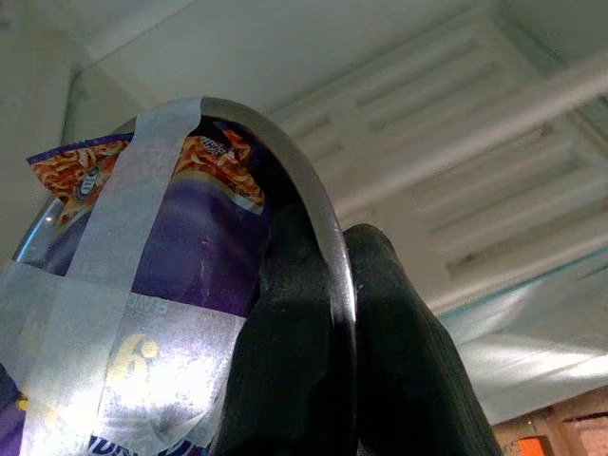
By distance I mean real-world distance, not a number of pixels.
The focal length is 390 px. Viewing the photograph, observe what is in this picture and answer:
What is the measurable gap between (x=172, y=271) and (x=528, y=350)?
42.2 cm

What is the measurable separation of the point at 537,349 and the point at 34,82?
49.6 cm

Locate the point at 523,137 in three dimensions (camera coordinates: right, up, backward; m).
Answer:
(0.150, 0.058, -0.258)

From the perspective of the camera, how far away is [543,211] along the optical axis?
23.4 centimetres

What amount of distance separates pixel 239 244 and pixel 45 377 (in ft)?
0.187

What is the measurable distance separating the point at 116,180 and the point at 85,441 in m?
0.066

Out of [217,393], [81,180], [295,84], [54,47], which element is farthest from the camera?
[295,84]

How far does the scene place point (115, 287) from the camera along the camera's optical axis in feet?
0.309

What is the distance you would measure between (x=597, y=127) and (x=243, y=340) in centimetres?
27.9

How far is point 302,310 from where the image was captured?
0.061 meters

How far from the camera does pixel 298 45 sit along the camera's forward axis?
12.18 inches

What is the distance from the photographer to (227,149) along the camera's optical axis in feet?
0.352

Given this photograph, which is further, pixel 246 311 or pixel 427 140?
pixel 427 140

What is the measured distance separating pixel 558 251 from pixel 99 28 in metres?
0.334

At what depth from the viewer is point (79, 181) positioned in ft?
0.428

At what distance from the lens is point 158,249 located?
9.5 cm

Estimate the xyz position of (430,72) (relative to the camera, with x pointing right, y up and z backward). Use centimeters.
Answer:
(10.5, 12.2, -31.0)

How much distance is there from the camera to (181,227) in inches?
3.80

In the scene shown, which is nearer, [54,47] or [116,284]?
[116,284]

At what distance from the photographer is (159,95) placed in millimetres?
317

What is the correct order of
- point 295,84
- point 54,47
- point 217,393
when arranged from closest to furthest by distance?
point 217,393 → point 54,47 → point 295,84

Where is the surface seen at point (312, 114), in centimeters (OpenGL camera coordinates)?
(0.9, 9.6, -34.1)

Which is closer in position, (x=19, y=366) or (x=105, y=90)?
(x=19, y=366)
